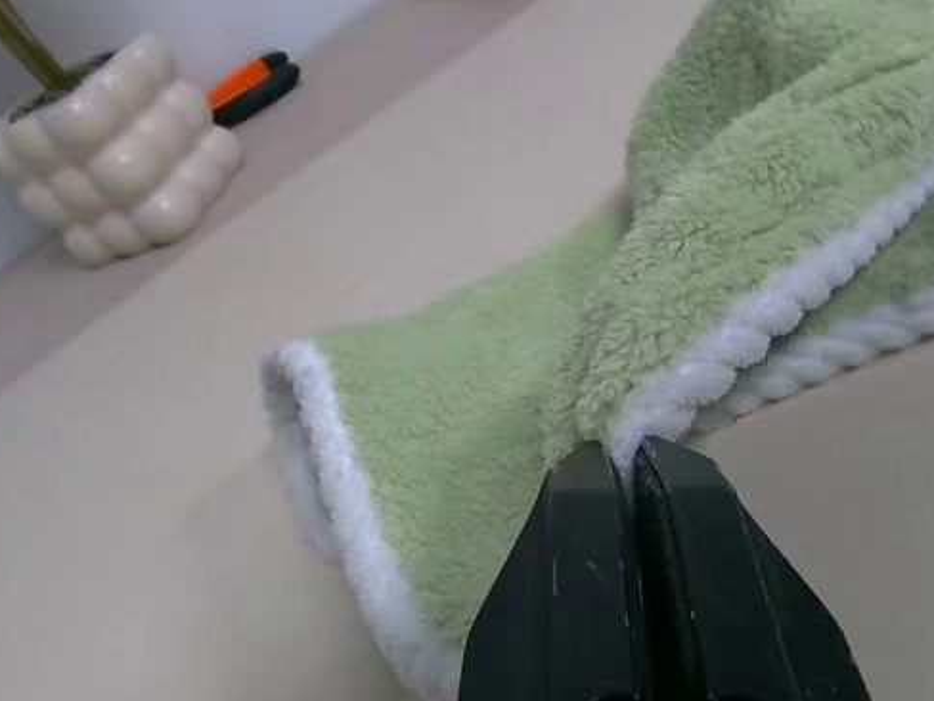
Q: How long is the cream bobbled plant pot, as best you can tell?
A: around 10.7 centimeters
